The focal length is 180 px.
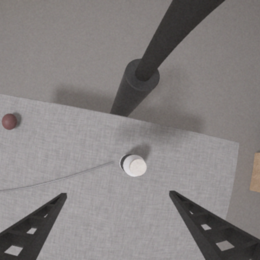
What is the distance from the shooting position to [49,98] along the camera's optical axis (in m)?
1.163

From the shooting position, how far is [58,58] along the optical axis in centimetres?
120.2

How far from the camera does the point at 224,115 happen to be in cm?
140.0

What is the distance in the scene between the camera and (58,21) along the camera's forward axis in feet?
4.039

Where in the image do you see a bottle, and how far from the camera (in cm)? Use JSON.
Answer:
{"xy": [132, 164], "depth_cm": 31.6}

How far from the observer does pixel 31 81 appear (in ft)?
3.769

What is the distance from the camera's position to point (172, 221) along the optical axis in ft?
1.397

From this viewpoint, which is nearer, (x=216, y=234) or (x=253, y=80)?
(x=216, y=234)

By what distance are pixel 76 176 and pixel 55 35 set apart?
1.275 metres

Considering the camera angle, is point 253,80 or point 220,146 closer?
point 220,146

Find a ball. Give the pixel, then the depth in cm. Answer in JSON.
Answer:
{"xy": [9, 121], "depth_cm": 34.5}

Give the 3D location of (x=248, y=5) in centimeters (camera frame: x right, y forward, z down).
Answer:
(169.6, 172.8, -173.9)

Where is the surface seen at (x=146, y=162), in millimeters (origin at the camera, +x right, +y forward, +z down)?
(40, 429, 78)

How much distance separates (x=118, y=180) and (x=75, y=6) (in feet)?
5.043

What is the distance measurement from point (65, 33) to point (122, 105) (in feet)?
3.423

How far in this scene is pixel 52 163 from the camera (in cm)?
39.0

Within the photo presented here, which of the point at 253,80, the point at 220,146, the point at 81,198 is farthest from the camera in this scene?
the point at 253,80

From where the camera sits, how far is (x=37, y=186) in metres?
0.373

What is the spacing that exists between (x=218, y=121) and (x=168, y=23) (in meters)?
1.380
